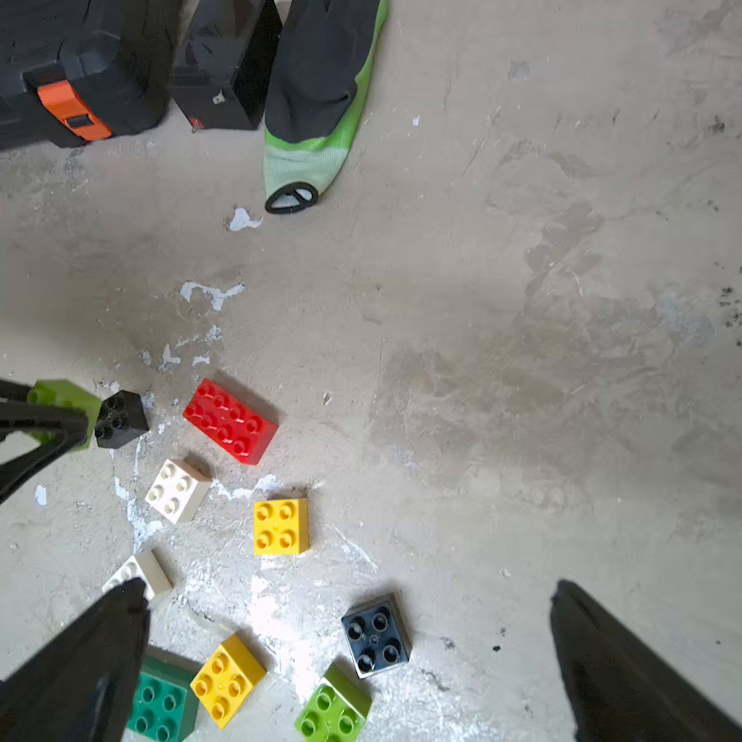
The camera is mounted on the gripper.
The yellow brick: how far in front of the fingers, along the direction the hand points (meters)?
Answer: 0.089 m.
pointing at the yellow brick: required horizontal and vertical move
(Unit: meters)
Answer: Left: 0.070 m / down: 0.190 m.
